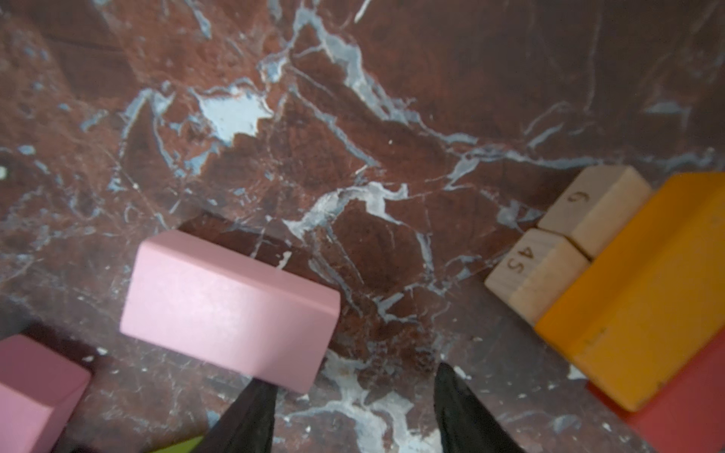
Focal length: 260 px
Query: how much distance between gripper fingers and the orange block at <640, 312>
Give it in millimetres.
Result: The orange block at <640, 312> sits 85 mm from the gripper's fingertips.
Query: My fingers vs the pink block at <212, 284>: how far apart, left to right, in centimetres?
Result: Seen from the wrist camera, the pink block at <212, 284> is offset from the fingertips by 3.9 cm left.
